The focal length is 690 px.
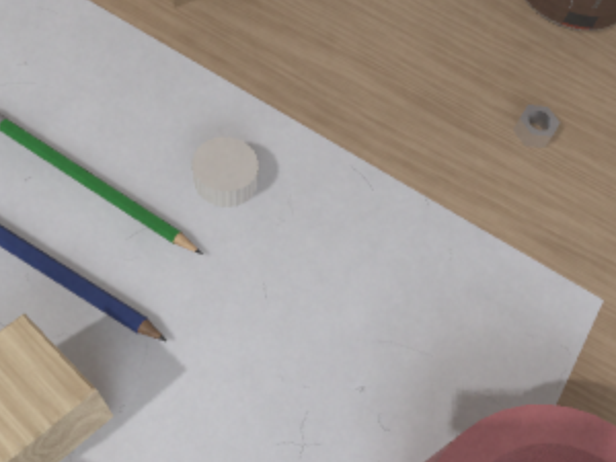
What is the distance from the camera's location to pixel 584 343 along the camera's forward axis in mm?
311

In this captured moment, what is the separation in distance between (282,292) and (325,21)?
165mm

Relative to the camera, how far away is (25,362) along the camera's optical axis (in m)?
0.243

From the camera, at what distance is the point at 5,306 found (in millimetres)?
294

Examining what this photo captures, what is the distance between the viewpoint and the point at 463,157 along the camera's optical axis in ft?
1.170

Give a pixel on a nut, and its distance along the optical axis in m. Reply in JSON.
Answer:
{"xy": [541, 120], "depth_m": 0.369}

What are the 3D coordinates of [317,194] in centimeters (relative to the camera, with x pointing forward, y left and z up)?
(33.6, -0.5, 1.7)

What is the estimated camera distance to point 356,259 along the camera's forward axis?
0.321 m

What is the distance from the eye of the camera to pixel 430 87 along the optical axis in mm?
377

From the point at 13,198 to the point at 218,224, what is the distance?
0.090 metres

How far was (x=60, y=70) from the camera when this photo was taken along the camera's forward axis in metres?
0.356

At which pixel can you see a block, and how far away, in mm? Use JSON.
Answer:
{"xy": [19, 401], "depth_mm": 236}

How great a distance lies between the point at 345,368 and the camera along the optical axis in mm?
294

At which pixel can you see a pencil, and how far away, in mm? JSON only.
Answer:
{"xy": [27, 253], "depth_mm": 298}

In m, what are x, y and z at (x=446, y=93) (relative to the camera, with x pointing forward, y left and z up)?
(0.376, -0.075, 0.073)
